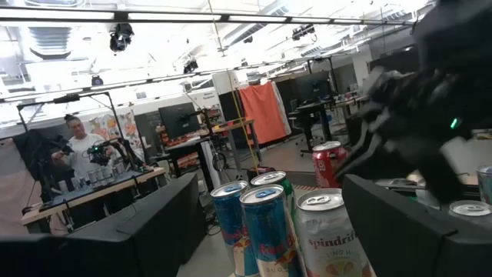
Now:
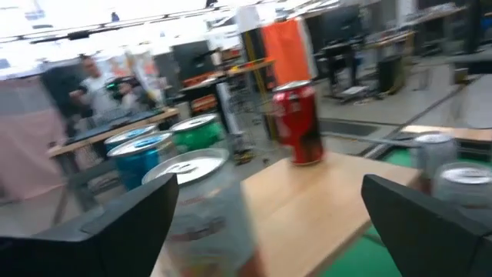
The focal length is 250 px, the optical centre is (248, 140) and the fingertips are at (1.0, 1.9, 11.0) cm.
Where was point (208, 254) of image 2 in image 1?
[346, 255]
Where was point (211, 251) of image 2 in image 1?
[348, 254]
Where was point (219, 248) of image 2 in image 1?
[353, 252]
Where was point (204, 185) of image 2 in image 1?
[340, 211]
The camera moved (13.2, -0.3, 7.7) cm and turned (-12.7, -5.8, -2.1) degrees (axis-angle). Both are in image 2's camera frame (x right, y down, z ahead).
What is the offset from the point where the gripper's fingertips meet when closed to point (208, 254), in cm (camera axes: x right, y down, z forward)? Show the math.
Same point in image 1: (346, 255)
Lens distortion: small
Without the rotation = (346, 255) rotated by (12.7, 5.8, 2.1) degrees = (365, 200)
Parallax in x = 365 - 208 = 157 px
Pixels from centre = 365 - 248 = 117 px
Depth = (focal length × move right - pixels from centre × move ahead) / parallax = (250 × 13.2 - 117 × 7.7) / 157 = (3300 - 900.9) / 157 = 2399.1 / 157 = 15.3 cm
Right of the camera = (x - centre x) × depth / focal length = (208 - 248) × 15.3 / 250 = -2.4 cm
Down from the camera = (y - centre y) × depth / focal length = (254 - 140) × 15.3 / 250 = 7.0 cm
Offset = (right, down, depth) - fingertips = (-2.4, 7.0, 15.3) - (1.0, 1.9, 11.0) = (-3.4, 5.1, 4.3) cm
Between the fingers? no
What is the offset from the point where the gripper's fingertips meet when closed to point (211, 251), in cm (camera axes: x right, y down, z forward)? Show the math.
Same point in image 1: (348, 254)
Lens distortion: small
Without the rotation = (348, 254) rotated by (12.7, 5.8, 2.1) degrees = (367, 200)
Parallax in x = 367 - 211 = 156 px
Pixels from centre = 367 - 248 = 119 px
Depth = (focal length × move right - pixels from centre × move ahead) / parallax = (250 × 13.2 - 119 × 7.7) / 156 = (3300 - 916.3) / 156 = 2383.7 / 156 = 15.3 cm
Right of the camera = (x - centre x) × depth / focal length = (211 - 248) × 15.3 / 250 = -2.3 cm
Down from the camera = (y - centre y) × depth / focal length = (251 - 140) × 15.3 / 250 = 6.8 cm
Offset = (right, down, depth) - fingertips = (-2.3, 6.8, 15.3) - (1.0, 1.9, 11.0) = (-3.3, 4.9, 4.3) cm
Between the fingers? no
